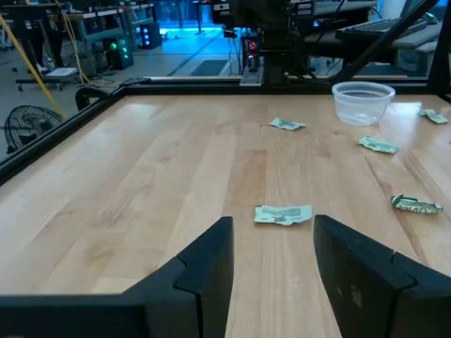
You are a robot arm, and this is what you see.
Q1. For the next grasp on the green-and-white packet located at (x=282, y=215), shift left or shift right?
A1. right

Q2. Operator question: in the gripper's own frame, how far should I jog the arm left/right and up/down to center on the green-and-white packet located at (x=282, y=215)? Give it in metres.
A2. right by 0.030; down by 0.099

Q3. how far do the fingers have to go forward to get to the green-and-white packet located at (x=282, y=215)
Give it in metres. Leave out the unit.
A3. 0.195

